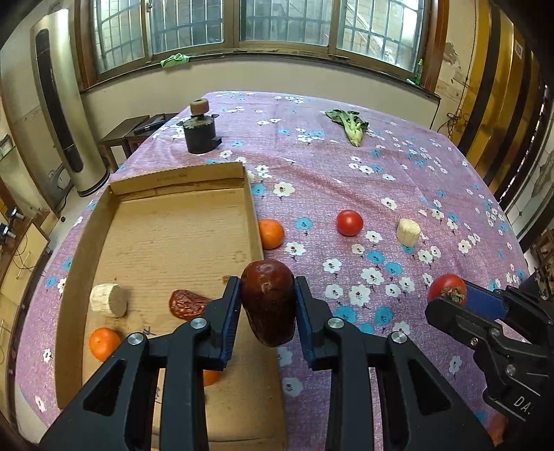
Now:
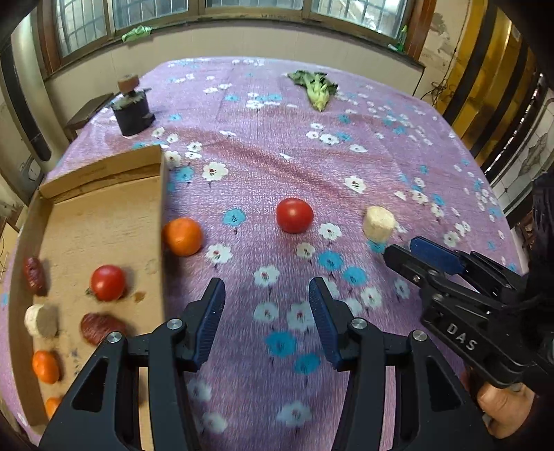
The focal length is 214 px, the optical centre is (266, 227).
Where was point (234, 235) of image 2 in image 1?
[305, 236]
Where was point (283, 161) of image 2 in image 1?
[336, 184]
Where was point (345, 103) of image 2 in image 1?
[375, 139]
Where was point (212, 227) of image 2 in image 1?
[287, 230]
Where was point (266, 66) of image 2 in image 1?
[306, 103]
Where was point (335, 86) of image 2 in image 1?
[366, 124]
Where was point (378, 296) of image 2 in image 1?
[412, 283]
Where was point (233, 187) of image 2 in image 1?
[299, 202]
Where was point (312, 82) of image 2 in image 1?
[347, 120]
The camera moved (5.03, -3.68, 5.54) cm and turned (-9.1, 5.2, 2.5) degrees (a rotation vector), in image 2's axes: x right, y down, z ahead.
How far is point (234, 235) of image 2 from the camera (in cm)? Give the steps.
Match in image 1: (305, 236)
Lens distortion: small
Corrected for the turn = (305, 236) rotated by (9.1, -5.2, -2.5) degrees = (285, 201)
Disparity in x = 285 − 234 = 51 px
Pixels from centre = 285 − 266 = 19 px
Depth = (focal length × move right − pixels from centre × move ahead) ÷ disparity = (214 × 5.03 − 19 × 5.54) ÷ 51 = (1076.42 − 105.26) ÷ 51 = 971.16 ÷ 51 = 19.0 cm
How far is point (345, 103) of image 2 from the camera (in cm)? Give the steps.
Match in image 1: (375, 139)
Lens distortion: too large to triangulate
Depth by eye ≈ 35.4 cm
